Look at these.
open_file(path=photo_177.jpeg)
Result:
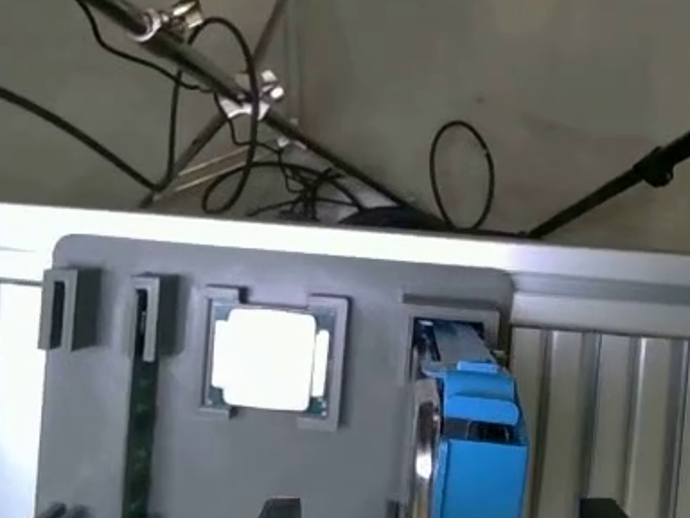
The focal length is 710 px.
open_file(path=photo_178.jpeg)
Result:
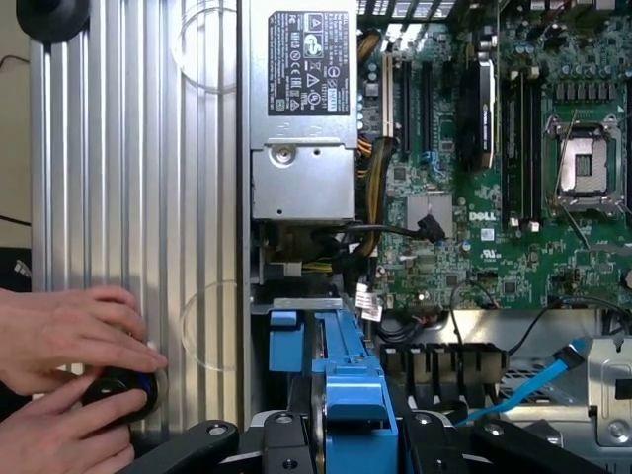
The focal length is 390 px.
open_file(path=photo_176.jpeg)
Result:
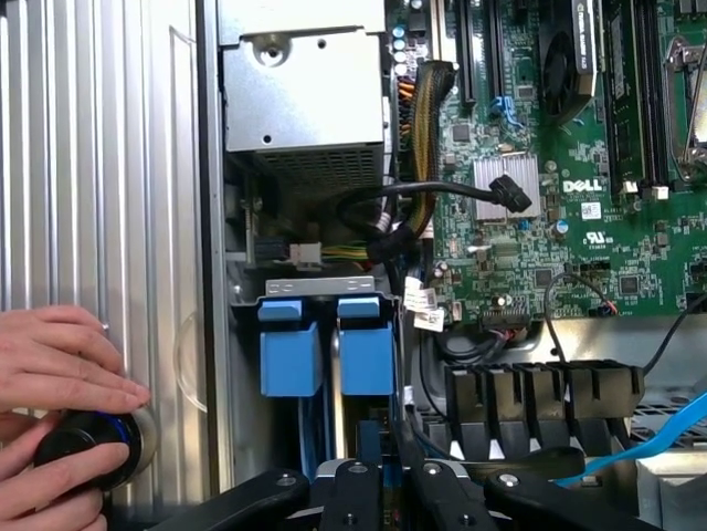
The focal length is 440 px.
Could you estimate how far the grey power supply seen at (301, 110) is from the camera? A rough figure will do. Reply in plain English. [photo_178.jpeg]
It's 24 centimeters away.
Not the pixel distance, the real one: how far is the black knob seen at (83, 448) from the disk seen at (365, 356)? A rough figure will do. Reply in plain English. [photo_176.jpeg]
Just about 23 centimeters.
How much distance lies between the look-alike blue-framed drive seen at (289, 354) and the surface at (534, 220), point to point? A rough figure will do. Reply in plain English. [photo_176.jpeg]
About 21 centimeters apart.
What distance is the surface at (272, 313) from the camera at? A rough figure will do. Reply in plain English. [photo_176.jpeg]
About 17 centimeters from the camera.
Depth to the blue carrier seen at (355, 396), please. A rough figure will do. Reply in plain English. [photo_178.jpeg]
Maybe 11 centimeters.
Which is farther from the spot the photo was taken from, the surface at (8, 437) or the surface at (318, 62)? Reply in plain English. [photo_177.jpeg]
Farther: the surface at (318, 62)
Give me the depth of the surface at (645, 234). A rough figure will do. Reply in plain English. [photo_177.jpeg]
Somewhere near 110 centimeters.
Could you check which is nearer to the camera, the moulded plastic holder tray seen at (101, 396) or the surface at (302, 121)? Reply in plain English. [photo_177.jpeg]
That's the moulded plastic holder tray seen at (101, 396).
